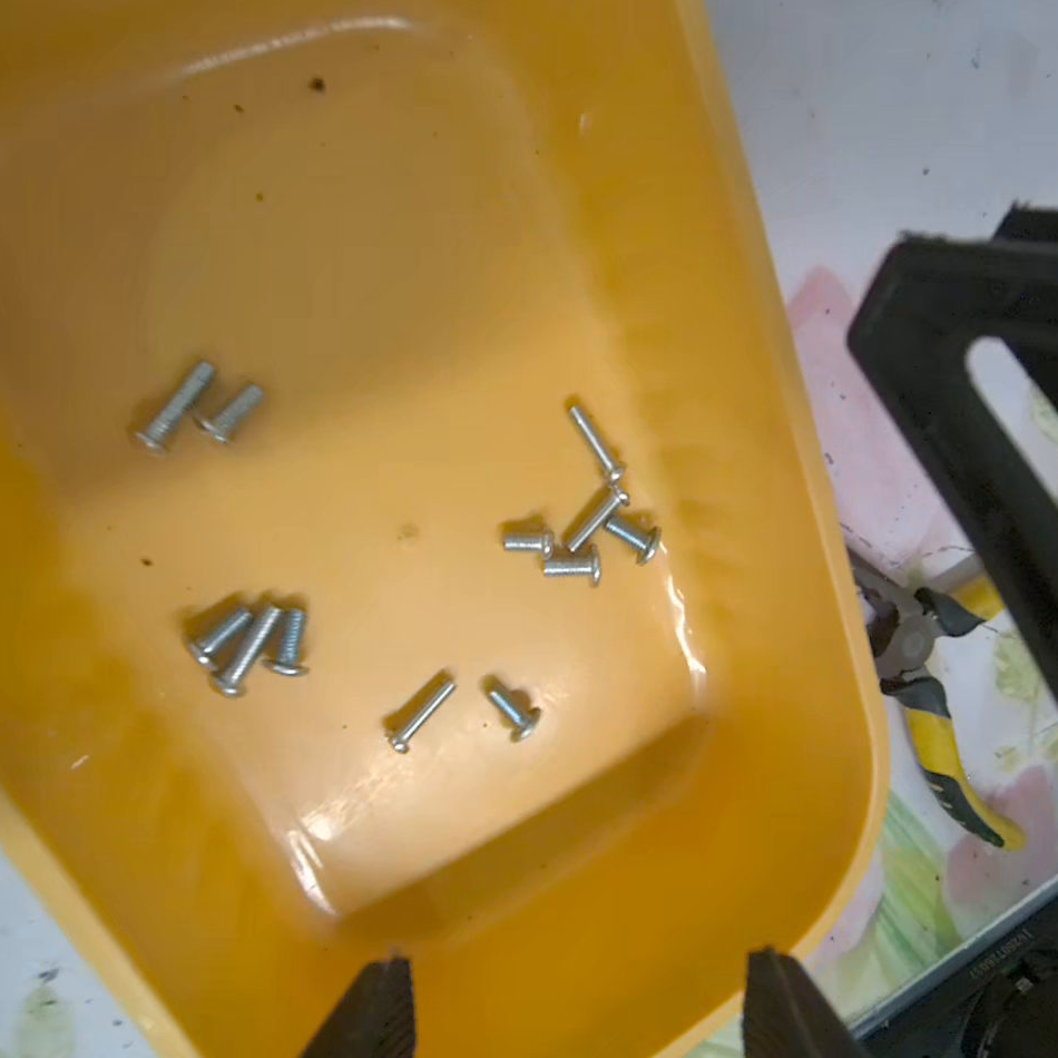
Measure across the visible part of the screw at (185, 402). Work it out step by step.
Physical span: about 2.2 cm
Edge pixels: (146, 446), (214, 370)
Span in the image = sqrt((214 - 146)^2 + (446 - 370)^2) = 102 px
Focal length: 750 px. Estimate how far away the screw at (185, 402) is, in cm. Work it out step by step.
Distance = focal length * physical span / span in the image = 750 * 2.2 / 102 = 16.2 cm
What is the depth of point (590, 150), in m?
0.177
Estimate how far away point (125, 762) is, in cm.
16.0
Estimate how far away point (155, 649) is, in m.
0.181
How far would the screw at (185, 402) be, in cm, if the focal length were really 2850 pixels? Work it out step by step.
Distance = focal length * physical span / span in the image = 2850 * 2.2 / 102 = 61.5 cm
